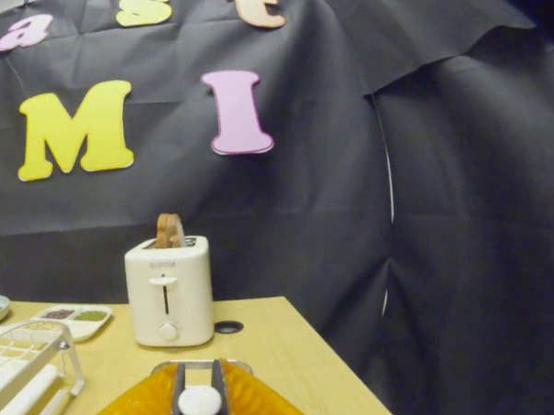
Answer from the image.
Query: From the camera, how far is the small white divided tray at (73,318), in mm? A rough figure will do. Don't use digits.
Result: four hundred twenty-nine millimetres
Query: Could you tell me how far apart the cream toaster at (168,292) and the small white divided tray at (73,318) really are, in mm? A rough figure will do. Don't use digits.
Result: two hundred seventy-four millimetres
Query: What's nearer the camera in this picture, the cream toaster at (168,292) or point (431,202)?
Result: the cream toaster at (168,292)
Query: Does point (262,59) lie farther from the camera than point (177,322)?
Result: yes
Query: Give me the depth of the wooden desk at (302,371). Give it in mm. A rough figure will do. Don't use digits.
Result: three hundred fourteen millimetres
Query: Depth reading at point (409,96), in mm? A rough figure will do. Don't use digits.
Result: six hundred seventy-nine millimetres
